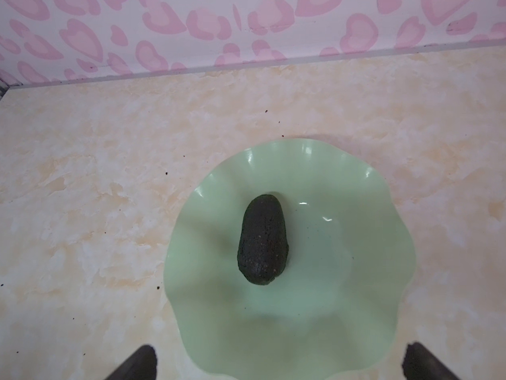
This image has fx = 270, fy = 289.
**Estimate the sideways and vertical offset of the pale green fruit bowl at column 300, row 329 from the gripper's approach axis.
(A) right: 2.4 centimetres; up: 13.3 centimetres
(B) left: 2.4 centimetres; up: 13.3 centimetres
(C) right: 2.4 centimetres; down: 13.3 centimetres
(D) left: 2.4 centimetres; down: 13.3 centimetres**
(C)

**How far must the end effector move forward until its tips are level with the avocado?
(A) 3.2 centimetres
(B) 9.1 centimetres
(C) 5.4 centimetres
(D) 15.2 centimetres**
(D)

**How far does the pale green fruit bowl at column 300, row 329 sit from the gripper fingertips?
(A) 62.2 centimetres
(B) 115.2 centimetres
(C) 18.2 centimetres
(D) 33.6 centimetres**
(C)

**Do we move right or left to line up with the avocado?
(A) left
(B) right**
(A)

